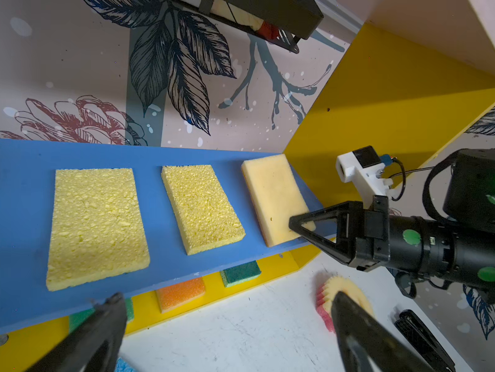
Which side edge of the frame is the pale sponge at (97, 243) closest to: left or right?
Left
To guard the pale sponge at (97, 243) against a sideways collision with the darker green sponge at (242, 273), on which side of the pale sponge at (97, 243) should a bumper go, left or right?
Right
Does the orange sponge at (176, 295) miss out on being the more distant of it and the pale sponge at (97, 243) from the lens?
No
